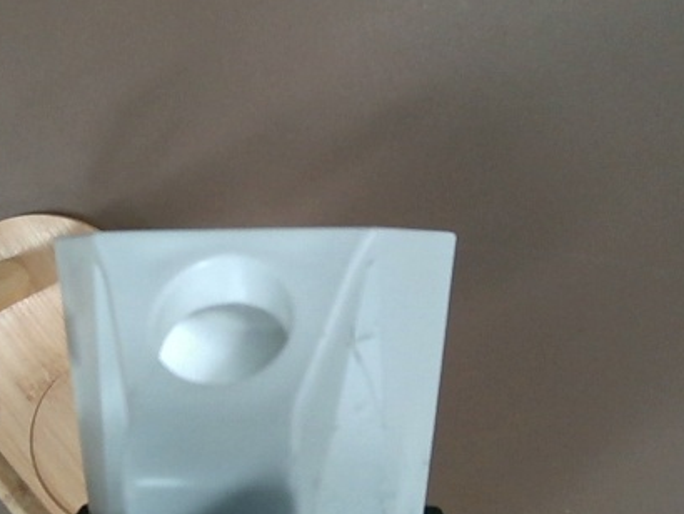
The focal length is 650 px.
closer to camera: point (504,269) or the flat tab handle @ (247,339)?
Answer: the flat tab handle @ (247,339)
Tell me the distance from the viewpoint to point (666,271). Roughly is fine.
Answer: 44 cm
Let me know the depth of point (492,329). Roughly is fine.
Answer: 42 cm
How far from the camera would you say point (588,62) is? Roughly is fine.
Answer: 41 cm
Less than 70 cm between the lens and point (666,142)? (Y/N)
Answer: Y
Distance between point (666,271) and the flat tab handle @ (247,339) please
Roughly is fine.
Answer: 39 cm
